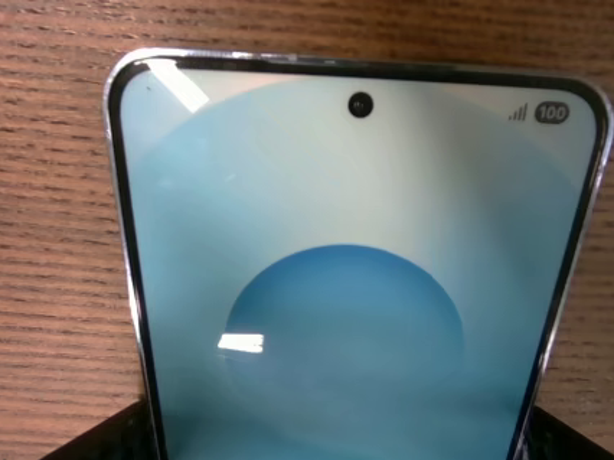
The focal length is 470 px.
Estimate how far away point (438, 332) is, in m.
0.08
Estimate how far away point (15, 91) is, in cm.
7.1
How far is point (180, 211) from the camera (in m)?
0.07
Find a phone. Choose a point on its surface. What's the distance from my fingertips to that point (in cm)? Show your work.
Where the fingertips would meet: at (336, 426), depth ≈ 9.5 cm
Phone: at (355, 196), depth ≈ 6.8 cm
Forward = object depth - fingertip depth = 6.8 - 9.5 = -2.7 cm
Right of the fingertips ≈ 0.3 cm
Down from the fingertips ≈ -4.3 cm
Total distance = sqrt(forward^2 + right^2 + down^2) = sqrt((-2.7)^2 + 0.3^2 + (-4.3)^2) = 5.1 cm
